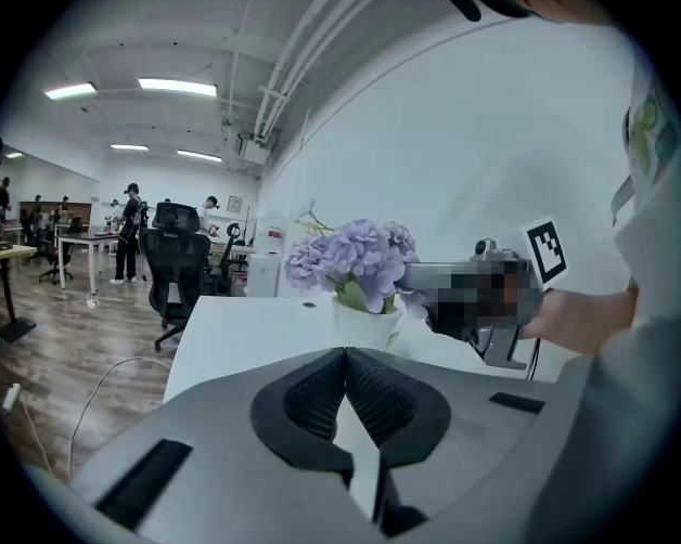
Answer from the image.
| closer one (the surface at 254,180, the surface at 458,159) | surface at 458,159 |
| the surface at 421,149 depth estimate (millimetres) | 489 |
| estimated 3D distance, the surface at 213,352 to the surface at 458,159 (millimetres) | 899 |
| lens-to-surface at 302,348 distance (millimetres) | 460 |
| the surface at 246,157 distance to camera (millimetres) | 3210 |
